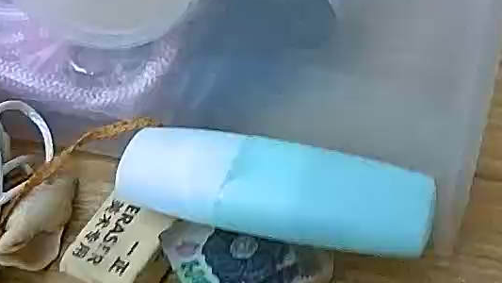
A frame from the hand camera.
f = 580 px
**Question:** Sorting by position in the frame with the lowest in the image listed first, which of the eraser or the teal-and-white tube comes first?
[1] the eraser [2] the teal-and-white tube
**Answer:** 1

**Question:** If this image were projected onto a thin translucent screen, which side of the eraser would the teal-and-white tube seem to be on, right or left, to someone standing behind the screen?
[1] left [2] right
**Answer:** 1

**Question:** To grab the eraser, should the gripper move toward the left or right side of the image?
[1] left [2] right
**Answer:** 1

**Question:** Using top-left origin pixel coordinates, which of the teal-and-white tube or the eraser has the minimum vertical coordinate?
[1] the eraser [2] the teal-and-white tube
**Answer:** 2

